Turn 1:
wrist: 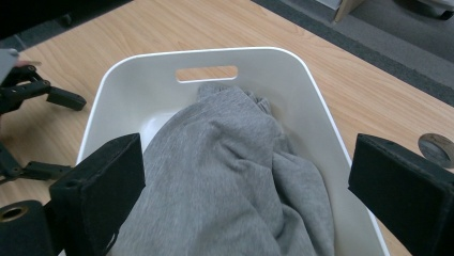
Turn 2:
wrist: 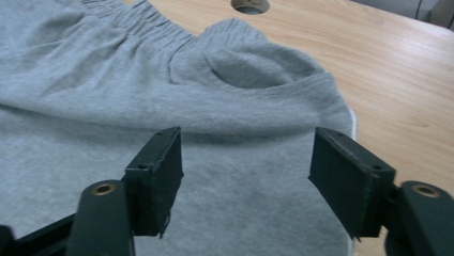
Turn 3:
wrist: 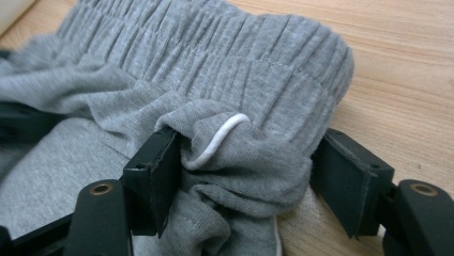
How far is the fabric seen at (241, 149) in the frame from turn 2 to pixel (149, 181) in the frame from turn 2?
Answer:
3.9 inches
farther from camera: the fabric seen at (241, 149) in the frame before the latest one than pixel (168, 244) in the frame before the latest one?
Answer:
yes
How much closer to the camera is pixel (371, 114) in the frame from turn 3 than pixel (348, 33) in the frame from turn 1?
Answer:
48.7 inches
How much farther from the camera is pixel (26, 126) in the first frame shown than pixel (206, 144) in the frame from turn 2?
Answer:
5.5 inches
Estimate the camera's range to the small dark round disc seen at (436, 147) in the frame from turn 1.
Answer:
11.7 inches
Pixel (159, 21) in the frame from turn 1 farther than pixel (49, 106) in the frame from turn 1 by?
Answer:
4.1 inches
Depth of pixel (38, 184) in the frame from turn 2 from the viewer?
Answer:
6.0 inches
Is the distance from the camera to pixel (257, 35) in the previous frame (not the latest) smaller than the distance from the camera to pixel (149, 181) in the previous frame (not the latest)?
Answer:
no
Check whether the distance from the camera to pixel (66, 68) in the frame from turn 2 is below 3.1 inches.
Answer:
no
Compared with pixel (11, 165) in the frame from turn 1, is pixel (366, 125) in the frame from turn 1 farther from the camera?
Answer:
yes
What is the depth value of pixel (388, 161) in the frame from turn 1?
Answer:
2.9 inches
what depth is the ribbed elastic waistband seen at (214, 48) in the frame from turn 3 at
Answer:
3.9 inches
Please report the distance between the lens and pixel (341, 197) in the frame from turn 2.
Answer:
3.1 inches
